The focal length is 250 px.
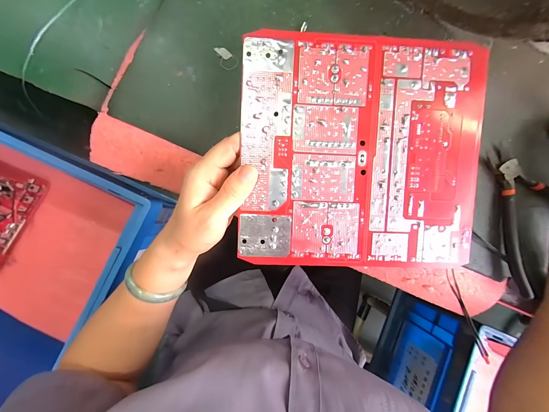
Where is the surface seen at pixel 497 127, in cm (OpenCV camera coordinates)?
(24.1, -8.5, 26.9)

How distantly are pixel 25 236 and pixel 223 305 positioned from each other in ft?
1.444

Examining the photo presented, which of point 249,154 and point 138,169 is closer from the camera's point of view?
point 249,154

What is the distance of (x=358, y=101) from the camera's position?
203 millimetres

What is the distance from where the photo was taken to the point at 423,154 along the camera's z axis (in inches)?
8.26

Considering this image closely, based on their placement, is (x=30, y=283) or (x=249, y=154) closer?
(x=249, y=154)

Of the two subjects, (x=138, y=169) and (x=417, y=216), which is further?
(x=138, y=169)

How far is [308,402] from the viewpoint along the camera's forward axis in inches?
7.33

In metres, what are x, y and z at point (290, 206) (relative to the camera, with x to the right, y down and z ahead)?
(0.014, 0.000, 0.209)

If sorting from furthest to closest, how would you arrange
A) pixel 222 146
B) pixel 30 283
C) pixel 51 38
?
pixel 30 283
pixel 51 38
pixel 222 146

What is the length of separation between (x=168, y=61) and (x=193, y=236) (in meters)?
0.167

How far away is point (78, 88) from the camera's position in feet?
0.820

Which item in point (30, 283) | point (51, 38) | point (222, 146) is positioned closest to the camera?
point (222, 146)

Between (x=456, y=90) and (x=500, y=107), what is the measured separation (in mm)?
121

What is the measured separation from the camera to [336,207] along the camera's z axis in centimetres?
21.0

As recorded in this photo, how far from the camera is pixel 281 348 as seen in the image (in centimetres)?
22.1

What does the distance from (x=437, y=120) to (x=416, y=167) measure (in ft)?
0.137

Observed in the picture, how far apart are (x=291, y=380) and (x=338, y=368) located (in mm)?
48

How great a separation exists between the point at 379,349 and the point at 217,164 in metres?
0.643

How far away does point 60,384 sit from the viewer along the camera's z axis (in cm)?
21.6

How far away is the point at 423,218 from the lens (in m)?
0.214

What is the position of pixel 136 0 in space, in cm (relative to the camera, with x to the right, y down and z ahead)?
(-13.7, -20.3, 24.5)

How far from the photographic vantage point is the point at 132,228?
33.4 centimetres
